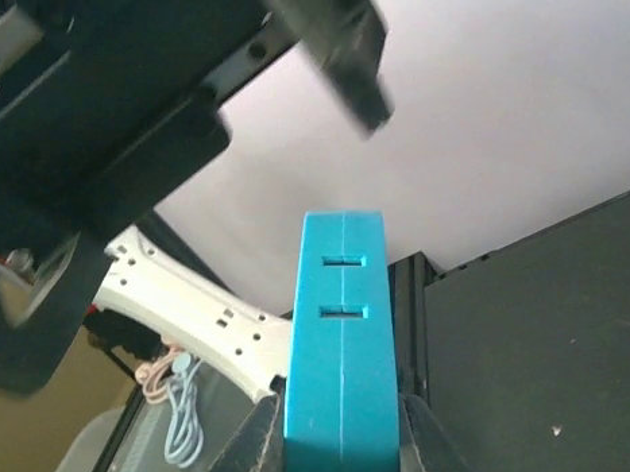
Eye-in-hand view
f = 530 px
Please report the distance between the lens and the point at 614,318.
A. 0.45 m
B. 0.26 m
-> A
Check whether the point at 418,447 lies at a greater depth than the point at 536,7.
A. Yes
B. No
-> B
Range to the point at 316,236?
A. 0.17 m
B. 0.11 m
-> B
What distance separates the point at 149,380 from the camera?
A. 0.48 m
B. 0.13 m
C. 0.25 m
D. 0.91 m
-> D
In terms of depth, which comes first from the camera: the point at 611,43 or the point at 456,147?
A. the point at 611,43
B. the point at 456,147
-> A
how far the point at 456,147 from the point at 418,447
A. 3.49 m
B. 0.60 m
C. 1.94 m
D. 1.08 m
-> B
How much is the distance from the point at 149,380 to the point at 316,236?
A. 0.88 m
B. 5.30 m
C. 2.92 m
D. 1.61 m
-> A
